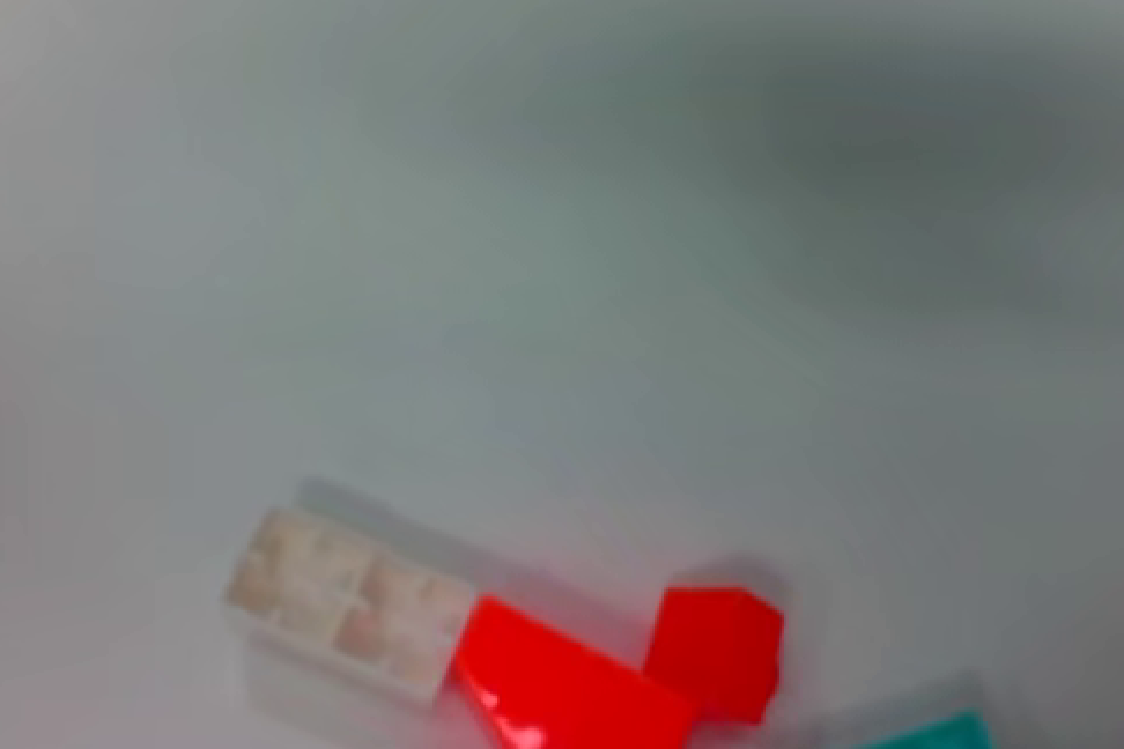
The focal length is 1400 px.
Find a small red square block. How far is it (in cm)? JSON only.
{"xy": [715, 634], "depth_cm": 18.8}
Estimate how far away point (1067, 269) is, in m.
0.227
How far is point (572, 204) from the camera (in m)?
0.227
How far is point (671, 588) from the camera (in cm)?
19.2
